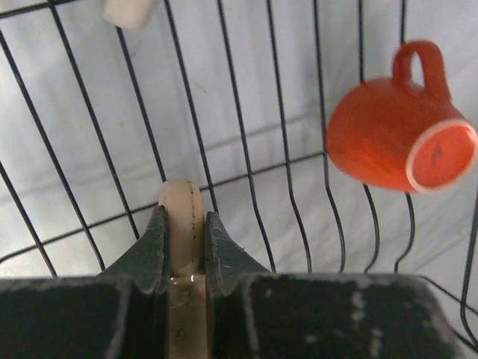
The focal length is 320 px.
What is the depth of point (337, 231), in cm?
26.3
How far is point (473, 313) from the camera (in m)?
0.327
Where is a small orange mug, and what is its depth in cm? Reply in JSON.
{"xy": [404, 142], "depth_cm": 15.4}
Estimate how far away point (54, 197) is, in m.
0.202
